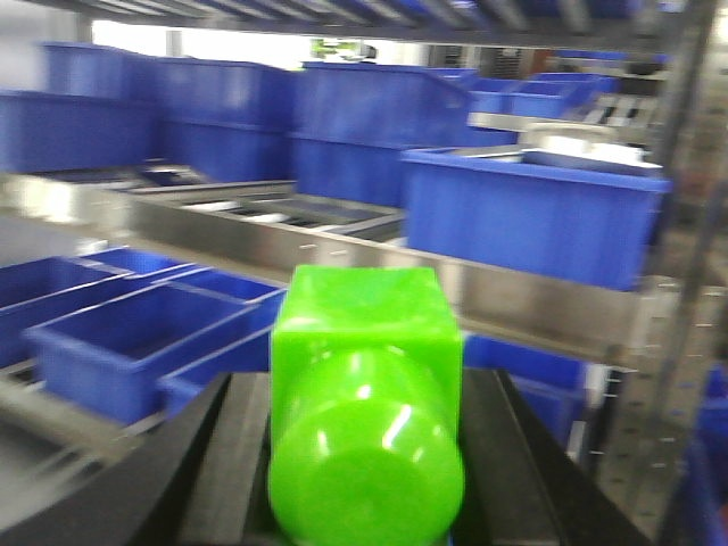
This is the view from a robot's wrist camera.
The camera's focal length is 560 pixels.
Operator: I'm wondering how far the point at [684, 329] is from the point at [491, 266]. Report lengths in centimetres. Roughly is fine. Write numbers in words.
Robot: twenty-six centimetres
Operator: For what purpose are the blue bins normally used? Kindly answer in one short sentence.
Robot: They are normally used for storing and organising items.
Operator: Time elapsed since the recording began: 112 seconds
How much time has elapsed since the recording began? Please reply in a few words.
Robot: 112 seconds
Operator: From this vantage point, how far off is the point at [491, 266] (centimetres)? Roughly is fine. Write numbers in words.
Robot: eighty-two centimetres
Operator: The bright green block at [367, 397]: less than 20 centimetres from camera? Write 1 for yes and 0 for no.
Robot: 1
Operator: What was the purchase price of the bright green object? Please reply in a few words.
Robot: The photo cannot show its price.
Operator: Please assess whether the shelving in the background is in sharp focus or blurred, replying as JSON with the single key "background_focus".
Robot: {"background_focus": "blurred"}
